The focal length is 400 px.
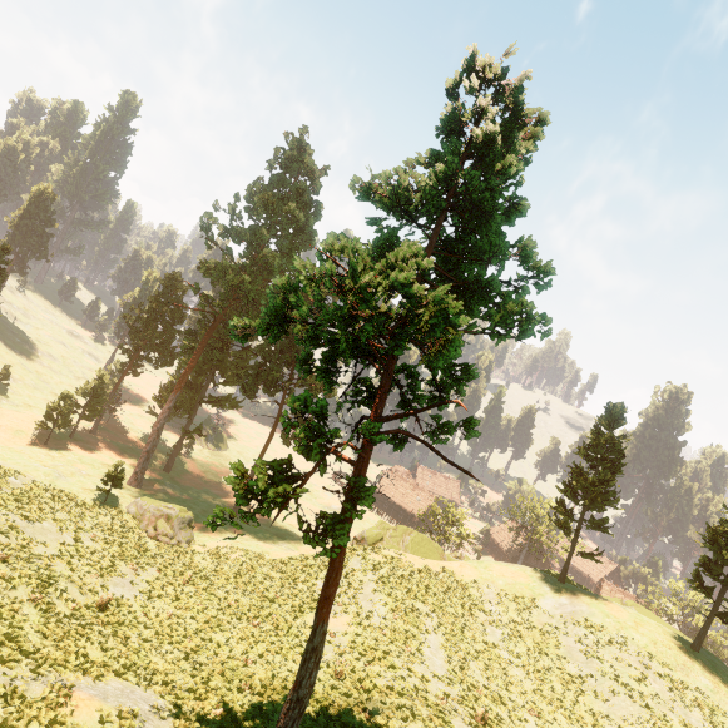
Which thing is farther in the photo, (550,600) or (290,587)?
(550,600)

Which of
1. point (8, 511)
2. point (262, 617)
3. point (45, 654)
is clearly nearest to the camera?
point (45, 654)

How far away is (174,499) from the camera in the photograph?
1755 inches

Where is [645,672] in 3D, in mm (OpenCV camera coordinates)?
(18454, 20096, 27378)

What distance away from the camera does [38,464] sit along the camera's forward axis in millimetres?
36760

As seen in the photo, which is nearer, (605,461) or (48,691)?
(48,691)

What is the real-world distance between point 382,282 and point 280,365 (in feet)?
133

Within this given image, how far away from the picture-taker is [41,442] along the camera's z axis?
4322 cm

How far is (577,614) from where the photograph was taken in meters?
31.5

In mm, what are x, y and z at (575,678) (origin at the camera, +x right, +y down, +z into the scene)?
(13549, 20058, 26679)

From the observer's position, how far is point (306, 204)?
4460 cm

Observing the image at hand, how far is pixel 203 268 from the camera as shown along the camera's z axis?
152 feet

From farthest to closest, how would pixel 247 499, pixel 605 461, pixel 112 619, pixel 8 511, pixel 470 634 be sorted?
pixel 605 461
pixel 470 634
pixel 8 511
pixel 112 619
pixel 247 499

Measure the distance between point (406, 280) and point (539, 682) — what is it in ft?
97.3

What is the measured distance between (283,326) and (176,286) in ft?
158

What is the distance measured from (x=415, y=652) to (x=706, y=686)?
2027 cm

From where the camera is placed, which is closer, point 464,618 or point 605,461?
point 464,618

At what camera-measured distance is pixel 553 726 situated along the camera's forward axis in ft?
74.0

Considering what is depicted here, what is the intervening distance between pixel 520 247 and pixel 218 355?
142 feet

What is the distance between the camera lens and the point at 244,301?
136ft

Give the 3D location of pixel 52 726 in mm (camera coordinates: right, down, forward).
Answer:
(-8266, 9538, 10707)

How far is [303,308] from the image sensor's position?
9.67 metres

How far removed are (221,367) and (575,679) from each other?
45589 mm
